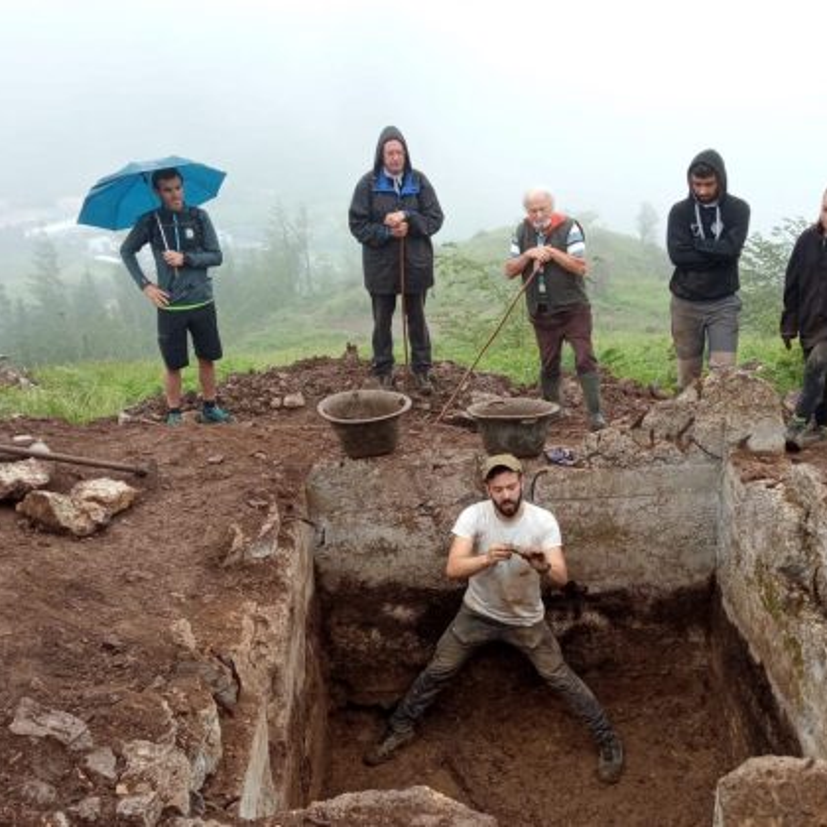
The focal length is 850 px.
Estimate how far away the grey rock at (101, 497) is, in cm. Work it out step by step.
Edge pixels: (79, 481), (132, 504)
True size ≈ 30.6 cm
Size in pixels = sqrt((132 - 79)^2 + (504 - 481)^2) = 58 px
Depth = focal length * true size / size in pixels = 850 * 30.6 / 58 = 448.4 cm
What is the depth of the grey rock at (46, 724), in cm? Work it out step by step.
Edge pixels: (11, 719), (94, 741)
True size ≈ 27.4 cm
Size in pixels = sqrt((94 - 11)^2 + (741 - 719)^2) = 86 px
Depth = focal length * true size / size in pixels = 850 * 27.4 / 86 = 270.8 cm
